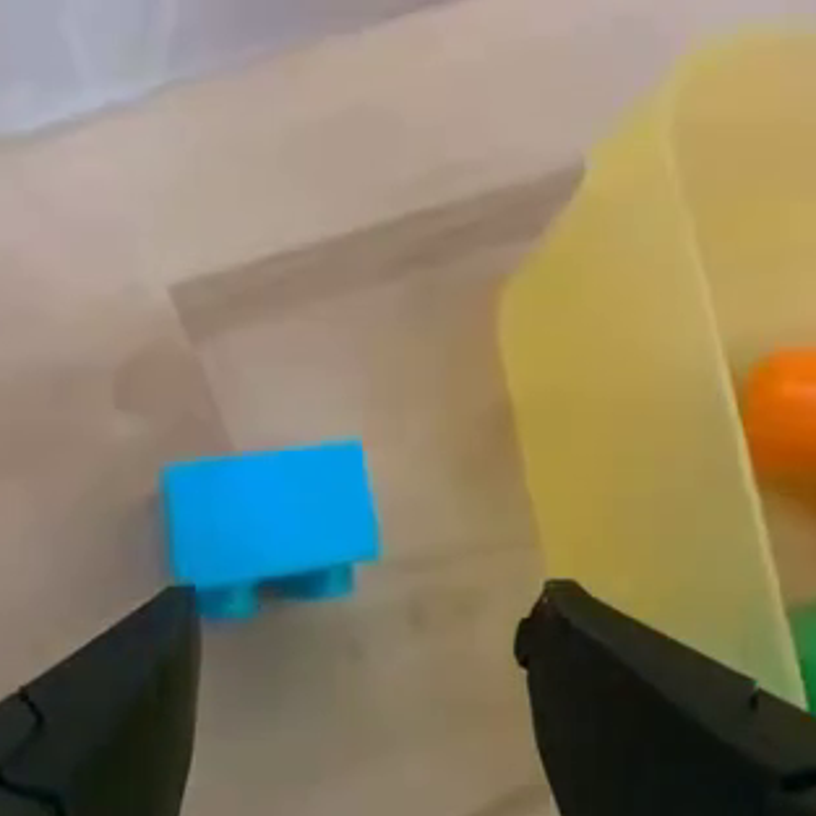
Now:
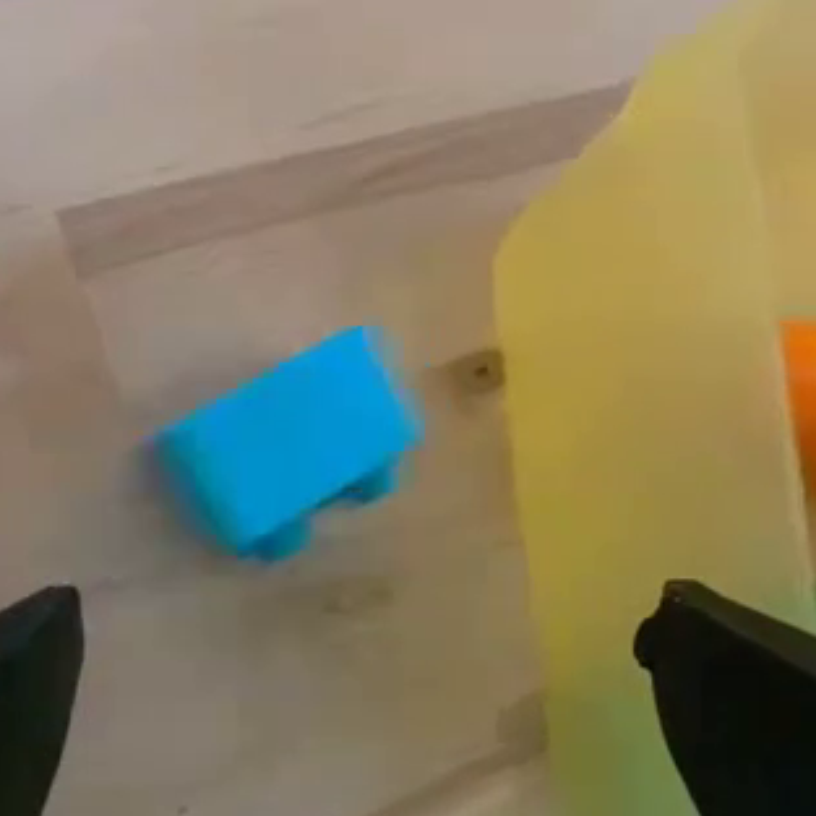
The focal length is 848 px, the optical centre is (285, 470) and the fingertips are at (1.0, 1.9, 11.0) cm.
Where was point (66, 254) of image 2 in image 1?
[178, 323]
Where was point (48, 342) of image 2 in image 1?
[165, 402]
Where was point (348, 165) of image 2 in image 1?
[419, 229]
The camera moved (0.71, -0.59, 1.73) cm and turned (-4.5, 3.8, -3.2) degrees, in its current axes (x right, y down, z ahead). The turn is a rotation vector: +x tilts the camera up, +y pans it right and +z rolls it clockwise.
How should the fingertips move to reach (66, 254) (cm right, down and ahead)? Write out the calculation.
Match in image 1: (178, 323)
Lens distortion: small
Without the rotation = (178, 323) rotated by (4.5, -3.8, 3.2) degrees = (128, 244)
Shift in x = 128 - 66 = 62 px
Pixels from centre = 128 - 285 = -157 px
Depth = (focal length * move right - pixels from centre * move ahead) / shift = (848 * 0.71 - (-157) * 1.73) / 62 = (602.08 - (-271.61)) / 62 = 873.69 / 62 = 14.1 cm
Right of the camera = (x - centre x) * depth / focal length = (66 - 285) * 14.1 / 848 = -3.6 cm
Down from the camera = (y - centre y) * depth / focal length = (254 - 470) * 14.1 / 848 = -3.6 cm
Offset = (right, down, depth) - fingertips = (-3.6, -3.6, 14.1) - (1.0, 1.9, 11.0) = (-4.6, -5.5, 3.1) cm
Would closing now pinch that exact spot? no
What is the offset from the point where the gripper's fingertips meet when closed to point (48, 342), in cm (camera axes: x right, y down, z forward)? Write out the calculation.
Match in image 1: (165, 402)
Lens distortion: small
Without the rotation = (165, 402) rotated by (4.5, -3.8, 3.2) degrees = (112, 325)
Shift in x = 112 - 48 = 64 px
Pixels from centre = 112 - 285 = -173 px
Depth = (focal length * move right - pixels from centre * move ahead) / shift = (848 * 0.71 - (-173) * 1.73) / 64 = (602.08 - (-299.29)) / 64 = 901.37 / 64 = 14.1 cm
Right of the camera = (x - centre x) * depth / focal length = (48 - 285) * 14.1 / 848 = -3.9 cm
Down from the camera = (y - centre y) * depth / focal length = (342 - 470) * 14.1 / 848 = -2.1 cm
Offset = (right, down, depth) - fingertips = (-3.9, -2.1, 14.1) - (1.0, 1.9, 11.0) = (-4.9, -4.0, 3.1) cm
Would closing now pinch that exact spot? no
